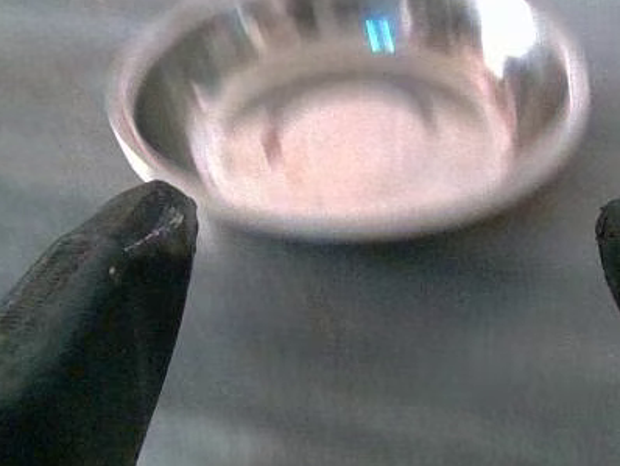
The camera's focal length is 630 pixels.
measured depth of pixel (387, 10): 22.7 centimeters
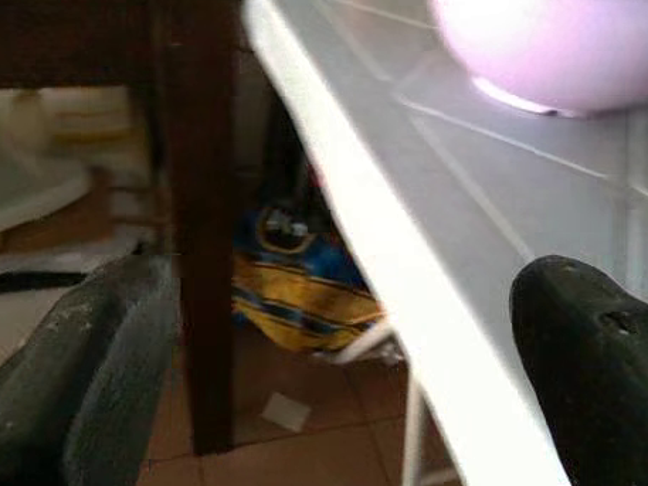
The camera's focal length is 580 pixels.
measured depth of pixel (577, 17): 21.0 centimeters
